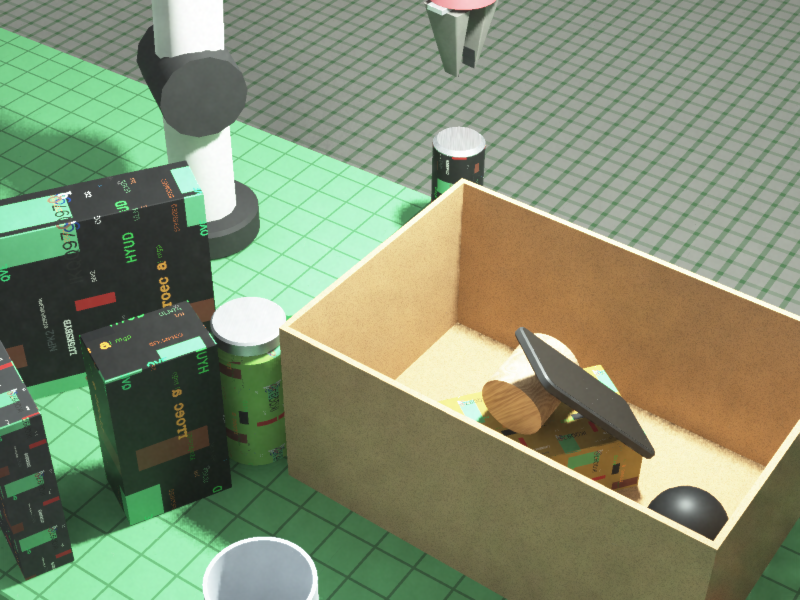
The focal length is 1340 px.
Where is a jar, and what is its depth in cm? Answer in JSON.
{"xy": [251, 378], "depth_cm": 110.3}
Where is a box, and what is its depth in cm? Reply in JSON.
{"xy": [158, 410], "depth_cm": 106.1}
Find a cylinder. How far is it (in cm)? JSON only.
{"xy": [521, 392], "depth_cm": 107.8}
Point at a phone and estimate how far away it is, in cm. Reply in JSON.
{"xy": [583, 393], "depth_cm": 105.0}
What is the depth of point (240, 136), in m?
1.587
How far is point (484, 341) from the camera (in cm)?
130.2
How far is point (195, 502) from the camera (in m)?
1.144
